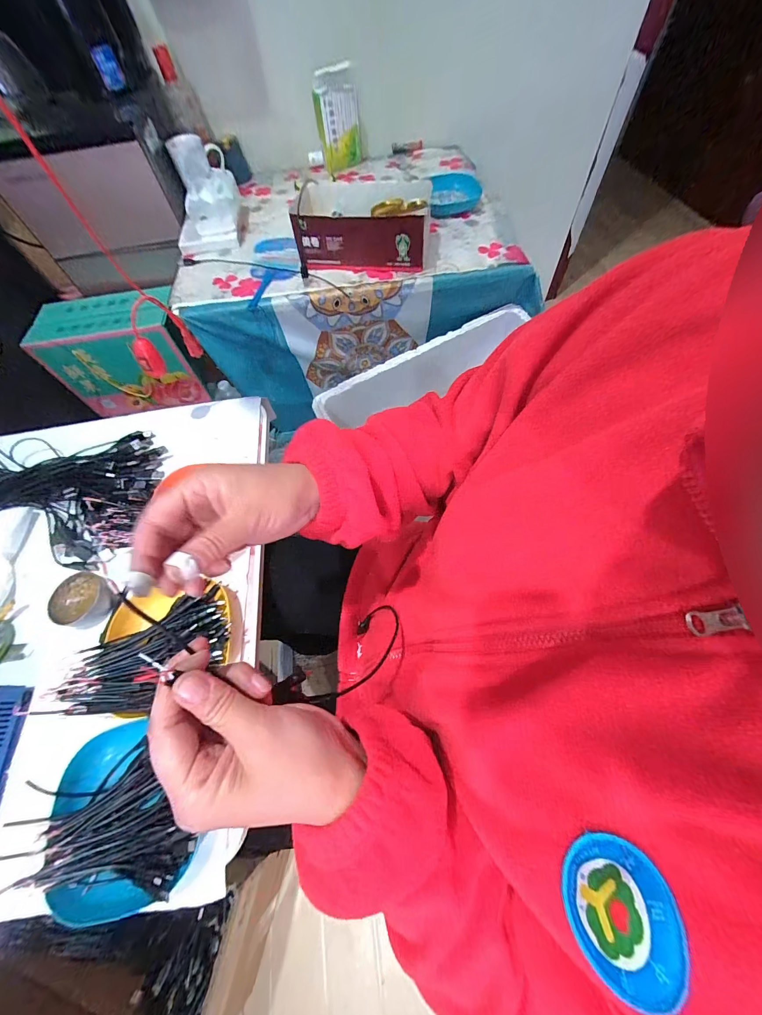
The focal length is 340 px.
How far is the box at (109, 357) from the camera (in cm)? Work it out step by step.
Endpoints: (25, 351), (186, 351)
True span ~ 42.4 cm
Span in the image = 186 - 25 = 161 px
Depth = focal length * true span / span in the image = 340 * 42.4 / 161 = 89.5 cm
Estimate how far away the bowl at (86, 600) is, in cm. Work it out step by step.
Endpoints: (48, 601), (117, 601)
True span ~ 8.5 cm
Span in the image = 117 - 48 = 69 px
Depth = focal length * true span / span in the image = 340 * 8.5 / 69 = 41.9 cm
